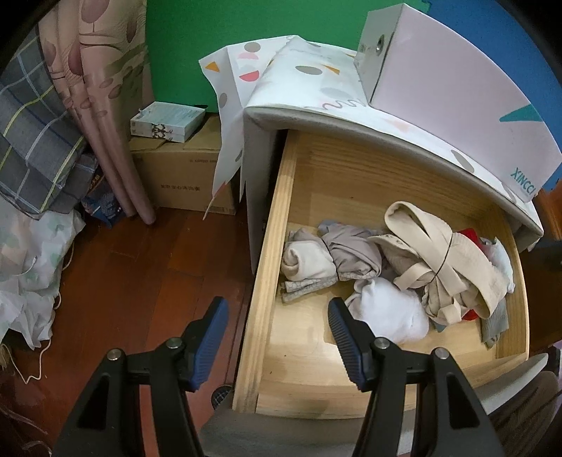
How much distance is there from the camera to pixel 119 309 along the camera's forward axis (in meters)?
0.476

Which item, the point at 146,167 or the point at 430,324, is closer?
the point at 430,324

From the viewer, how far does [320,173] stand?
307 millimetres

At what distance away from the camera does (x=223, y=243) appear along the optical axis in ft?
1.978

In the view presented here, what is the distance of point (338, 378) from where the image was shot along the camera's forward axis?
0.599 feet

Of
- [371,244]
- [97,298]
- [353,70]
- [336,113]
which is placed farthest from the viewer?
[97,298]

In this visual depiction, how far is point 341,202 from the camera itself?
0.940 feet

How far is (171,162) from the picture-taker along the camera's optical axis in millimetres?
466

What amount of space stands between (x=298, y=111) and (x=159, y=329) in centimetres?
56.6

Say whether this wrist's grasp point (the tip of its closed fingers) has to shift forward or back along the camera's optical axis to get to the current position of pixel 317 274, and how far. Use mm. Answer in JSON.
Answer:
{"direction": "forward", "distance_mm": 54}

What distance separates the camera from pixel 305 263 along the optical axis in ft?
0.579

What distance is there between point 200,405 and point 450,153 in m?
0.669

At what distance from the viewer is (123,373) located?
5.1cm

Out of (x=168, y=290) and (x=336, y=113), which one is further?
(x=168, y=290)

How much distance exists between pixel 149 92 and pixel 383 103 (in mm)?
638

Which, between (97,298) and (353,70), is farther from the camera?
(97,298)

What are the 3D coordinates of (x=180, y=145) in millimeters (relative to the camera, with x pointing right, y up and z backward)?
(-240, 238, -460)

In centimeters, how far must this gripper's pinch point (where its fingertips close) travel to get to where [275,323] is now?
9.0

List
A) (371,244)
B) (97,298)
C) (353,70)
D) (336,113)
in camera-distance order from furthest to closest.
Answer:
(97,298), (353,70), (371,244), (336,113)

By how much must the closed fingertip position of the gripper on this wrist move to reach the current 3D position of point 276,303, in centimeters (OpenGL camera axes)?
(0.0, -2.9, -8.6)

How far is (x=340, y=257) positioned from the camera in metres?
0.189

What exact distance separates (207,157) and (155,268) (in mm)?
342

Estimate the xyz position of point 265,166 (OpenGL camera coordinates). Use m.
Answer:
(-0.012, 0.075, -0.206)

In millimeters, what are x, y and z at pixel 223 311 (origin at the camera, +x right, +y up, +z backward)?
(-26, -35, -102)

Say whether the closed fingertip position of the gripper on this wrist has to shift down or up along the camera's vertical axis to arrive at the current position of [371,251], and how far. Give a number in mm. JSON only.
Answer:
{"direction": "up", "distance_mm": 26}

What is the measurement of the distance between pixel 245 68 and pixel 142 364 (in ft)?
1.467

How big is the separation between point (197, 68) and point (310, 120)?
1.709ft
